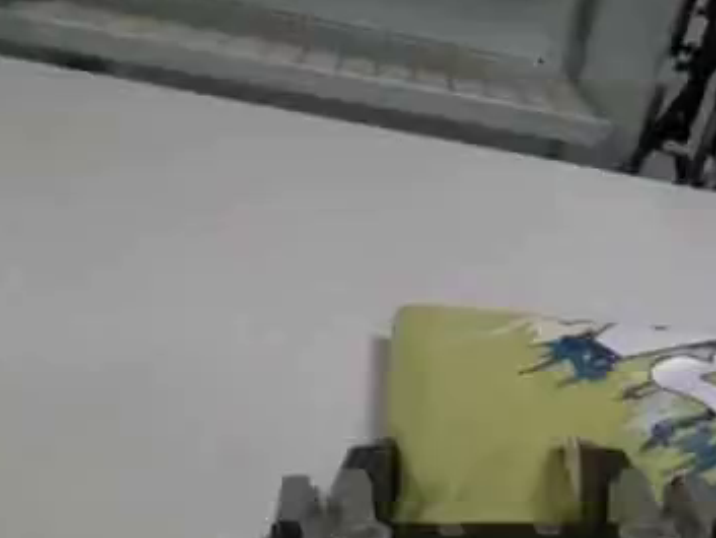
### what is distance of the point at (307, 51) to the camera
about 109.8 cm

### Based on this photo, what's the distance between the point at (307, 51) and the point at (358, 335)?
about 89.1 cm

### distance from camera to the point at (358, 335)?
about 29.3 cm

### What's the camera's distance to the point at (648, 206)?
about 50.2 cm

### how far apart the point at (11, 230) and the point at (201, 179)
about 11.6 cm

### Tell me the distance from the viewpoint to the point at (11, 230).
about 33.5 cm

